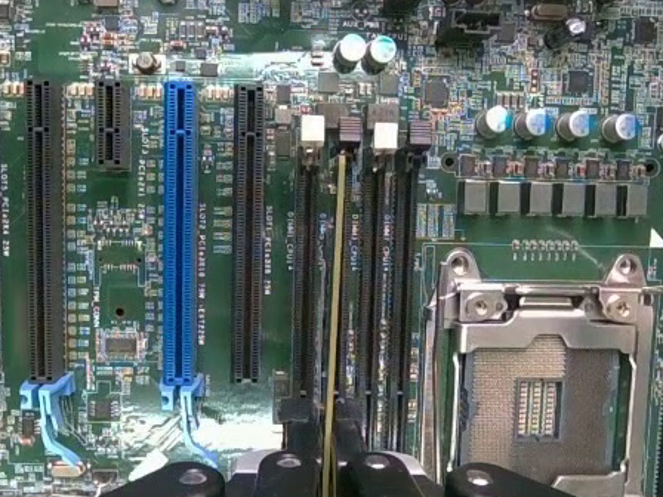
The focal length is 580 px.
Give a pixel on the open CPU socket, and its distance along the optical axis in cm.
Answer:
(542, 397), 19.5 cm

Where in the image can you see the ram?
(335, 295)

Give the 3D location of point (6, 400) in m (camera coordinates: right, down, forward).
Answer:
(-0.102, 0.048, 0.176)

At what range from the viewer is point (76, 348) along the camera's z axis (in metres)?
0.177

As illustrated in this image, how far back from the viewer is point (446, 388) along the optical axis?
192mm

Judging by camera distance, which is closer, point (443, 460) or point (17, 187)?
point (17, 187)

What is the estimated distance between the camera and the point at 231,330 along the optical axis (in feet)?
0.594

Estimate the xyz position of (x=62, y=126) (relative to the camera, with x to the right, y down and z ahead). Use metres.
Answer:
(-0.082, -0.037, 0.171)

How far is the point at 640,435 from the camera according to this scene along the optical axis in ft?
0.659

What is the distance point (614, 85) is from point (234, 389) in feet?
0.510

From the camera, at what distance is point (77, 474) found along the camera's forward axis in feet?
0.584

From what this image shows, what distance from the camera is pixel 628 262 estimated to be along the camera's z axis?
19.7cm

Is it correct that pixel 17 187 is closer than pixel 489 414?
Yes

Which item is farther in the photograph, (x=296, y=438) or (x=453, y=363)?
(x=453, y=363)

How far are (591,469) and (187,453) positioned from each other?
13.3 cm

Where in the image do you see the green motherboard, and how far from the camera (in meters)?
(110,309), 0.177 meters

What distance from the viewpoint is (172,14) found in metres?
0.172

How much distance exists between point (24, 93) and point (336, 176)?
0.320 ft

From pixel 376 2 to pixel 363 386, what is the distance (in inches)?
4.73

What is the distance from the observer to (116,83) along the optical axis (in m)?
0.163
